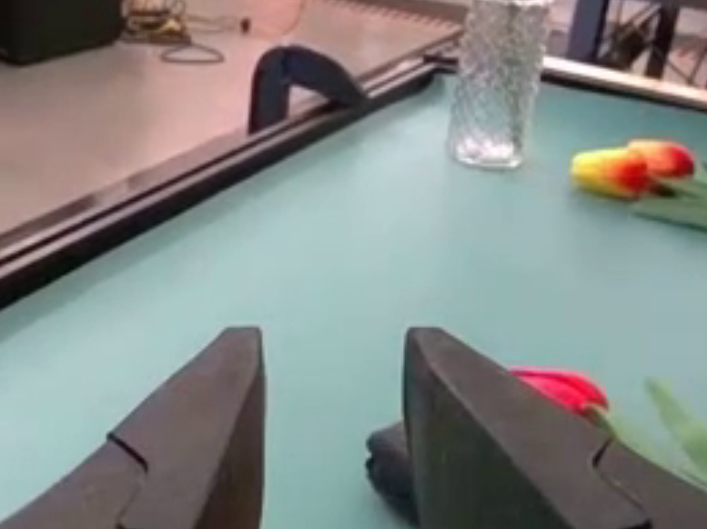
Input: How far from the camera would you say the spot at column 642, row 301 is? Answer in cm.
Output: 46.5 cm.
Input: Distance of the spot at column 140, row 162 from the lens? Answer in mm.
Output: 2735 mm.
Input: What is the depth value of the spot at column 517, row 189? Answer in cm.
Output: 57.4 cm.
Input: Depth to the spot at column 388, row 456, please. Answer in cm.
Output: 30.9 cm.
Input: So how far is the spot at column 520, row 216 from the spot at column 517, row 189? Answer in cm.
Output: 3.8 cm.
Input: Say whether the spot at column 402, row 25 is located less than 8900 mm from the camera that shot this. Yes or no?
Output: Yes.
